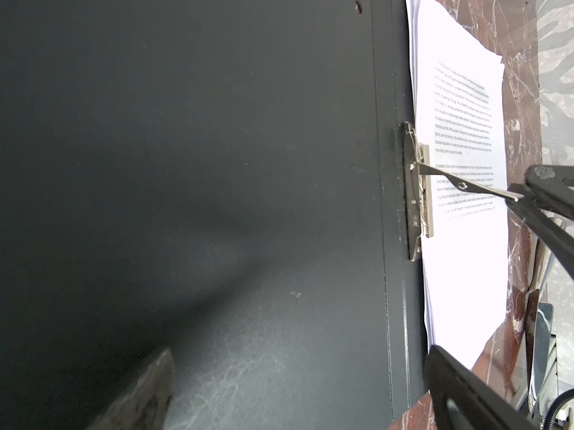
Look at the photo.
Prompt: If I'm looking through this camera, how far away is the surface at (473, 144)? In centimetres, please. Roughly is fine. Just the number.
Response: 27

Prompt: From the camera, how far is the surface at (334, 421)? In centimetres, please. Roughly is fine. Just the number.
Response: 15

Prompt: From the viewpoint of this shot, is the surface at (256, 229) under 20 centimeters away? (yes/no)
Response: Yes

